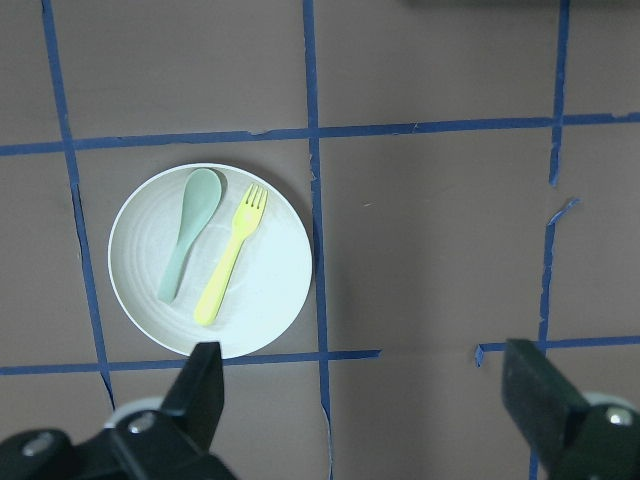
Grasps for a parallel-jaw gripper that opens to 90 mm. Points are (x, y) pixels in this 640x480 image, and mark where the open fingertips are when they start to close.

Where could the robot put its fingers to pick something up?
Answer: [[215, 249], [245, 260]]

